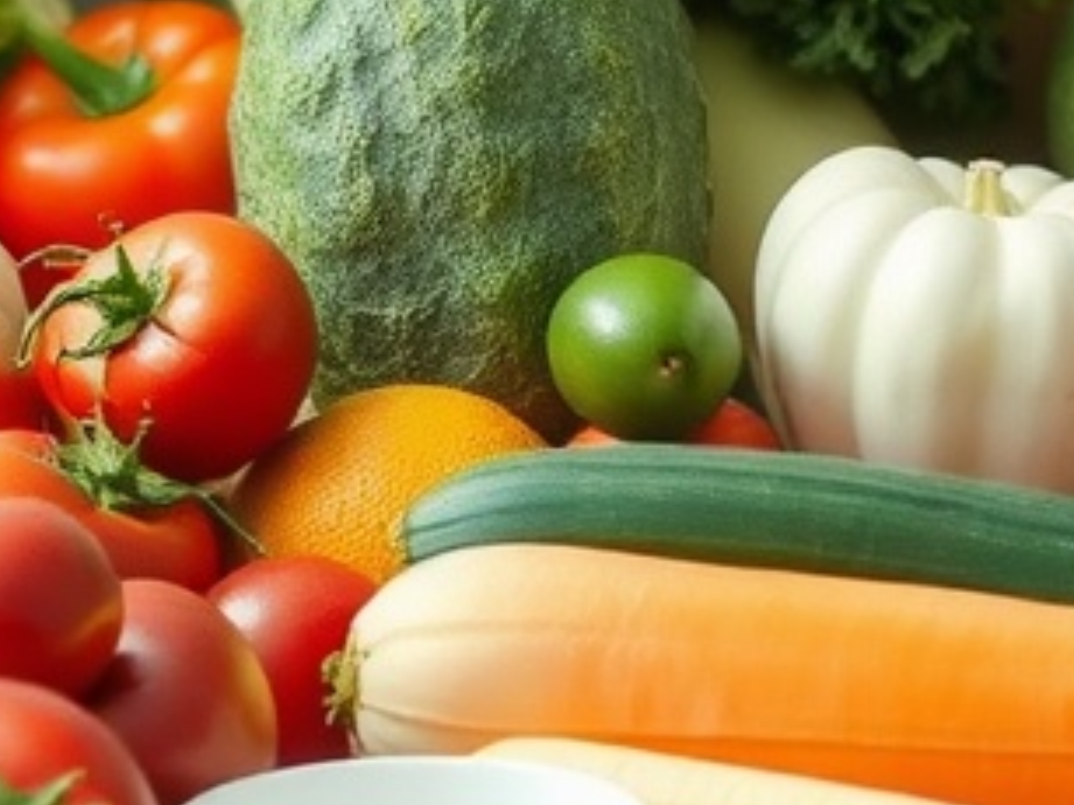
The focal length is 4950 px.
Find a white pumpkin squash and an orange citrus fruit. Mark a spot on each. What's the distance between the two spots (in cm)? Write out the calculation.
White pumpkin squash: pixel (974, 320), depth ~ 101.8 cm
Orange citrus fruit: pixel (372, 470), depth ~ 96.8 cm
Difference in the image plane ~ 12.3 cm
Depth difference = 101.8 - 96.8 = 5.0 cm
Straight-line distance = sqrt(difference in the image plane**2 + depth difference**2) = sqrt(12.3**2 + 5.0**2) = 13.3 cm
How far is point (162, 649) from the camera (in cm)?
84.0
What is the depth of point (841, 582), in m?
0.90
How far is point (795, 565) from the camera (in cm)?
91.4
